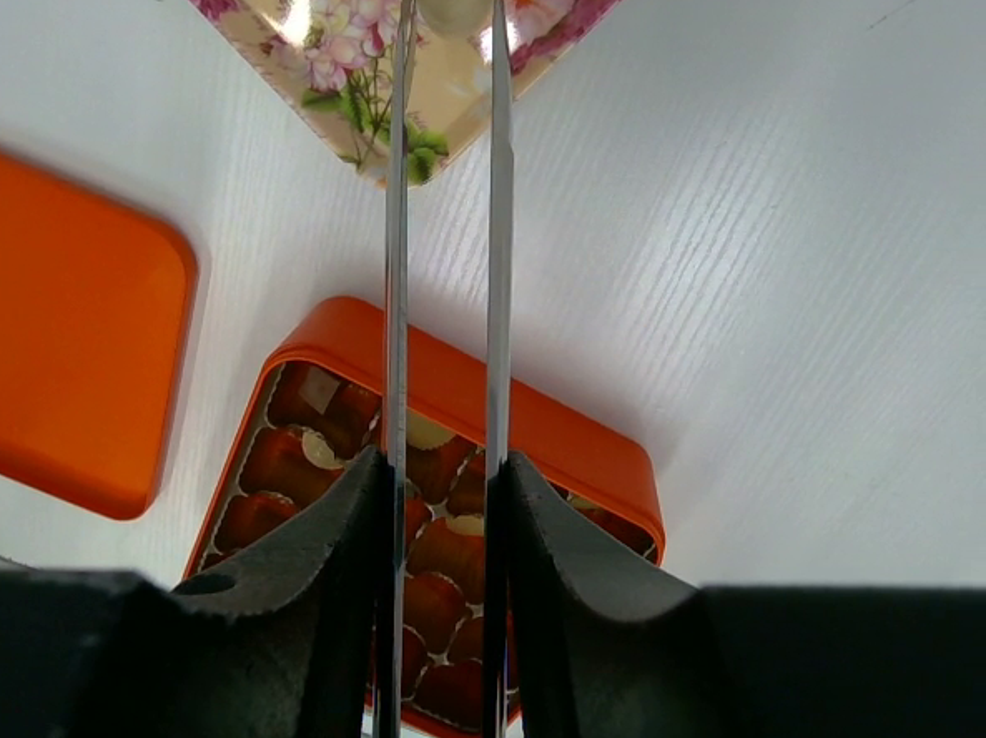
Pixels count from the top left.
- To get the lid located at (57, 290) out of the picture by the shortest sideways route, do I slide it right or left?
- Left.
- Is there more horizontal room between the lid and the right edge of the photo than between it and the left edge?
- Yes.
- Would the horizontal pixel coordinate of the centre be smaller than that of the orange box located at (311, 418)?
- No.
